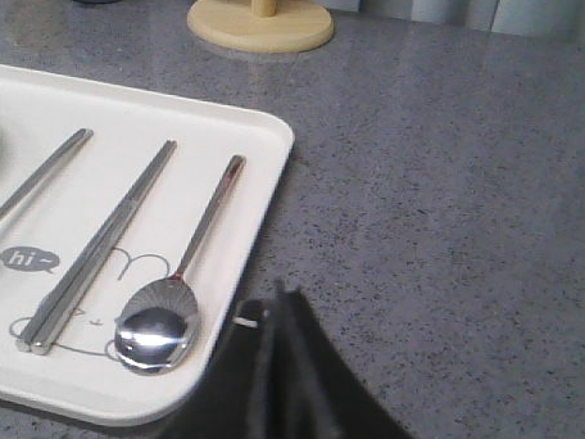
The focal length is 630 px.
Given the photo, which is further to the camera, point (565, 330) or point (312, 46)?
point (312, 46)

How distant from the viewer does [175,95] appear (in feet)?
1.64

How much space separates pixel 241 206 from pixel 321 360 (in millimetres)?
301

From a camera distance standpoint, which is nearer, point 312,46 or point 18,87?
point 18,87

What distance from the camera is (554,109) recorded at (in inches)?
21.26

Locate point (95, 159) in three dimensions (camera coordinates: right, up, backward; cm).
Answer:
(-13.0, 3.9, -41.0)

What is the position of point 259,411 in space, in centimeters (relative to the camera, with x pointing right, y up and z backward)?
(-0.4, -2.3, -7.9)

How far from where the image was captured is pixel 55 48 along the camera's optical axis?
549mm

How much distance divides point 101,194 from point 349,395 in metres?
0.33

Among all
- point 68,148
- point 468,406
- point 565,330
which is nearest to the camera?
point 468,406

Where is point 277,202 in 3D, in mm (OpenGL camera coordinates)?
(-9, 11, -399)

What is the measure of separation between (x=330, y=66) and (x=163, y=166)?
8.90 inches

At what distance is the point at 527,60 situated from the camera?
0.62 metres

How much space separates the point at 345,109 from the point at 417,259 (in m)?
0.18

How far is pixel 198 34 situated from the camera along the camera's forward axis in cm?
60.0

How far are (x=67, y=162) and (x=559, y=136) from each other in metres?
0.37

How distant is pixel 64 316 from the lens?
304mm

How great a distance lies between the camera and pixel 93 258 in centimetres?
33.4

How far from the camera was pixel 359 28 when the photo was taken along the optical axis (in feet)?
2.15

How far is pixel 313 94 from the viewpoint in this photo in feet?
1.72

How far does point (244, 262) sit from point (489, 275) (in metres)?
0.14

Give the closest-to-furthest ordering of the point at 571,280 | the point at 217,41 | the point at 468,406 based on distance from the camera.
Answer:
the point at 468,406
the point at 571,280
the point at 217,41

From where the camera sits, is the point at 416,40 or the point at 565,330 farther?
the point at 416,40
